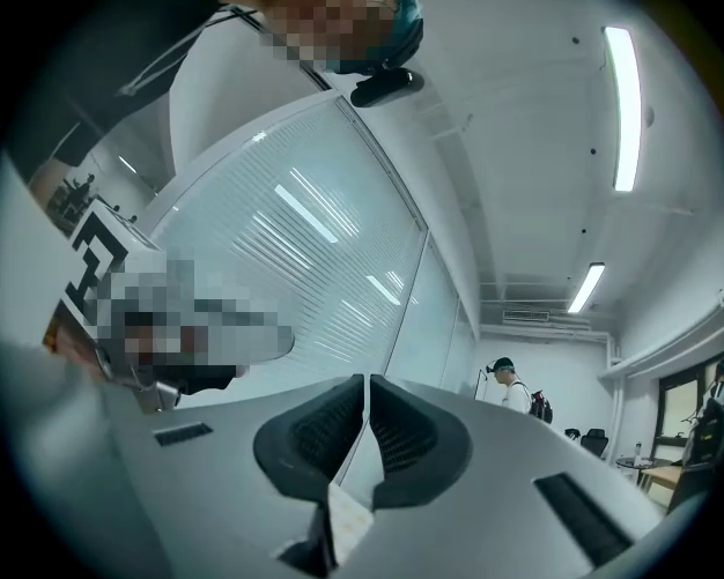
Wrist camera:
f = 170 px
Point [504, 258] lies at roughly 2.37 m from the camera.
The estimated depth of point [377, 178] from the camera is 0.91 m.
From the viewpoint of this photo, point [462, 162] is 1.57 m away.
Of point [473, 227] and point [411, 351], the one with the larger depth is point [473, 227].
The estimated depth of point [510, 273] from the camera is 2.54 m.
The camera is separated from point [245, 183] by 0.44 m.
